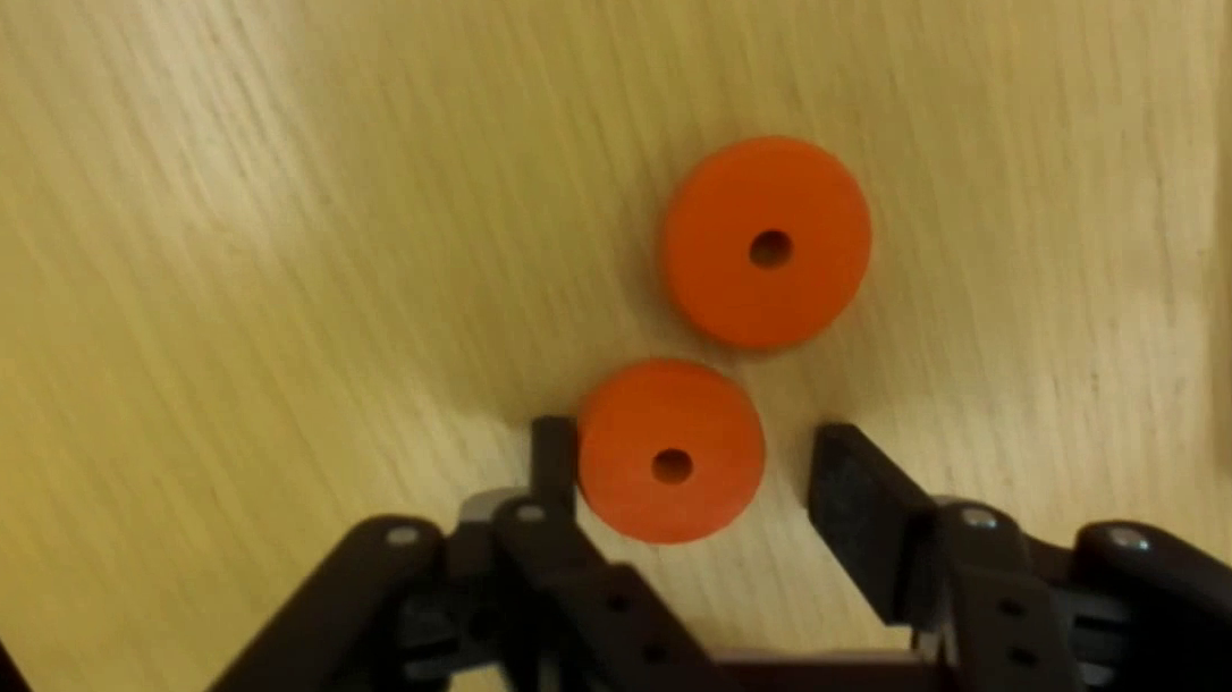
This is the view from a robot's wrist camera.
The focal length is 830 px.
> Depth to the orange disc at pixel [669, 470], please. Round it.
I'd estimate 16cm.
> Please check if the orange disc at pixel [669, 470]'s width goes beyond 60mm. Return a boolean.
false
